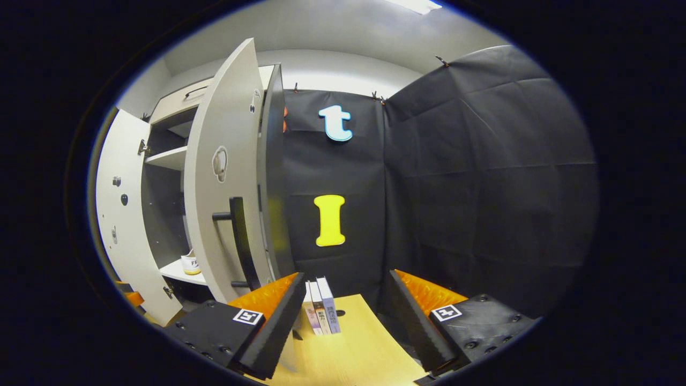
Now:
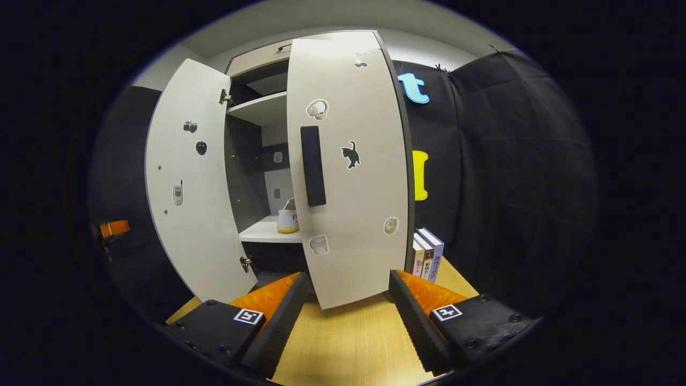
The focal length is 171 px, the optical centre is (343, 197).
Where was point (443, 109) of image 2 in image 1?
[368, 144]
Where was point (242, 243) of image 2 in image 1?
[163, 277]
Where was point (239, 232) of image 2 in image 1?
[159, 268]
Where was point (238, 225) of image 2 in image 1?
[157, 262]
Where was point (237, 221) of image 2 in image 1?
[156, 259]
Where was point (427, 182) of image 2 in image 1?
[344, 227]
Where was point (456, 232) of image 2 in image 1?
[383, 273]
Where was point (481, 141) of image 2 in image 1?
[407, 179]
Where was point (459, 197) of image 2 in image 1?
[383, 238]
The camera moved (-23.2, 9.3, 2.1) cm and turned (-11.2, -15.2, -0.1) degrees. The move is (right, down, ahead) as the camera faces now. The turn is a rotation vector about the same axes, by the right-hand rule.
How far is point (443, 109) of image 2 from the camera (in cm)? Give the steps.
Same point in image 1: (368, 144)
Lens distortion: too large to triangulate
Depth by eye ~ 78.8 cm
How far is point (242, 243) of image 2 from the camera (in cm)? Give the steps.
Same point in image 1: (163, 277)
Lens distortion: too large to triangulate
Depth by eye ~ 44.8 cm
